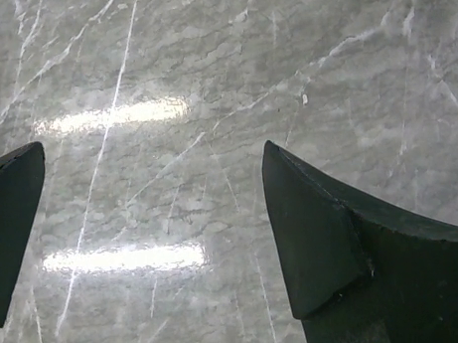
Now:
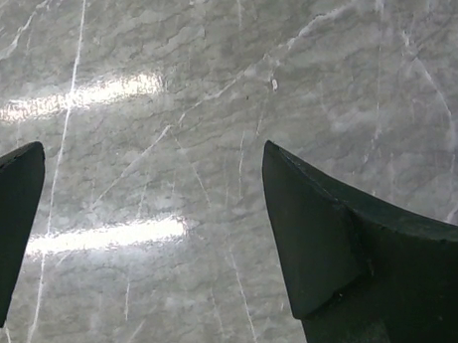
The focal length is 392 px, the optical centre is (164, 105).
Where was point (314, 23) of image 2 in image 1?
[344, 44]
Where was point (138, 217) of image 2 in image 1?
[169, 217]
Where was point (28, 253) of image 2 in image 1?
[63, 245]
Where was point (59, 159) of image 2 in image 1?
[99, 158]
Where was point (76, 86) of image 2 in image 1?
[120, 92]
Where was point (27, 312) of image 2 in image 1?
[58, 302]
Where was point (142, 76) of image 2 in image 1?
[181, 85]
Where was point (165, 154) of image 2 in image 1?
[198, 159]
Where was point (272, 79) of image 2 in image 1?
[303, 93]
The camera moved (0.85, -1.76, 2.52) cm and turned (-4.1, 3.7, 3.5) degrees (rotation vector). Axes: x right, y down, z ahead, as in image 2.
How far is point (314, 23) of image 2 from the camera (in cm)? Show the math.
In image 1: (344, 44)
Lens distortion: small
Without the rotation = (344, 44) rotated by (4.1, -3.7, -3.5) degrees = (312, 7)
Disparity in y = 7 - 23 = -16 px
Pixels from centre = 7 - 105 = -98 px
Depth = (focal length × move down - pixels from centre × move ahead) / disparity = (392 × (-1.76) - (-98) × 2.52) / (-16) = (-689.92 - (-246.96)) / (-16) = -442.96 / (-16) = 27.7 cm
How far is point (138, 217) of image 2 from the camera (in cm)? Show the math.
In image 1: (169, 217)
Lens distortion: small
Without the rotation = (169, 217) rotated by (4.1, -3.7, -3.5) degrees = (150, 188)
Disparity in y = 188 - 217 = -29 px
Pixels from centre = 188 - 105 = 83 px
Depth = (focal length × move down - pixels from centre × move ahead) / disparity = (392 × (-1.76) - 83 × 2.52) / (-29) = (-689.92 - 209.16) / (-29) = -899.08 / (-29) = 31.0 cm
